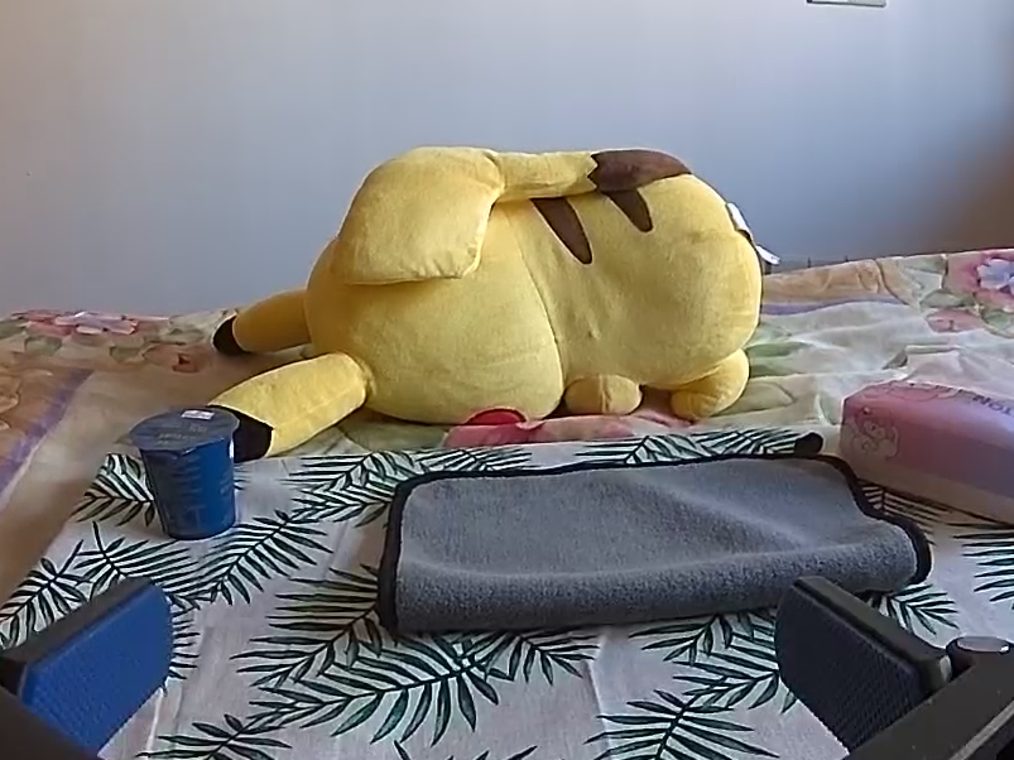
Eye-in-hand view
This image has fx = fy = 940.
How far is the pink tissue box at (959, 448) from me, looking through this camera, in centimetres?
52.8cm.
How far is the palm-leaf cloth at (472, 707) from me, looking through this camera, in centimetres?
39.8cm.
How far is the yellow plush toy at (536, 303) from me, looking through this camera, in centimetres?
74.3cm.
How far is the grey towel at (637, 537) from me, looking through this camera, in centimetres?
51.8cm.
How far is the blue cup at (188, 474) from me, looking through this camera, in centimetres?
53.4cm.
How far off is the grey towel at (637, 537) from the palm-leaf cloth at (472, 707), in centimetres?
16.1cm.
